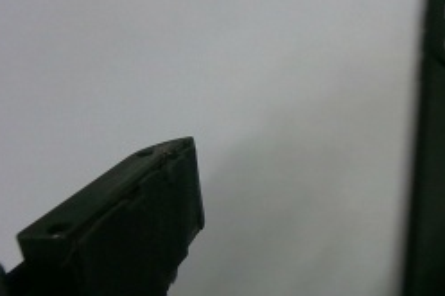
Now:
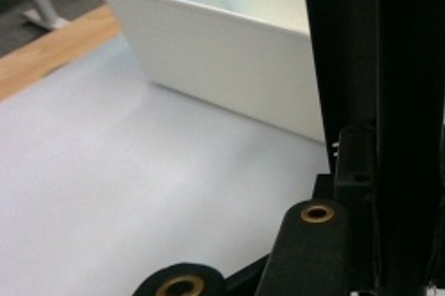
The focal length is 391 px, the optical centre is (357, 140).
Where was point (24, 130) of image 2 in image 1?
out of view
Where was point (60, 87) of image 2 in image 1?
out of view
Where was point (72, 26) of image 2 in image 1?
out of view
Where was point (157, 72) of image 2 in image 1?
out of view
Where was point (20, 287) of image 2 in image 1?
out of view
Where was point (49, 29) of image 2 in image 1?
out of view
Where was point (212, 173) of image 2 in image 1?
out of view
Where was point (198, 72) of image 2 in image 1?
out of view
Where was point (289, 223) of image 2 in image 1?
on the gripper
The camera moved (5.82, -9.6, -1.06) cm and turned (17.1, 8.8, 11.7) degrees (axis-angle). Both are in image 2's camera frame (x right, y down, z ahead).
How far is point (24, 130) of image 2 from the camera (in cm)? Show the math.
In image 1: out of view, so can't triangulate
Depth by eye ≈ 29.1 cm
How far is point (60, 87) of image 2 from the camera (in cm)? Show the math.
In image 1: out of view, so can't triangulate
Depth by eye ≈ 32.6 cm
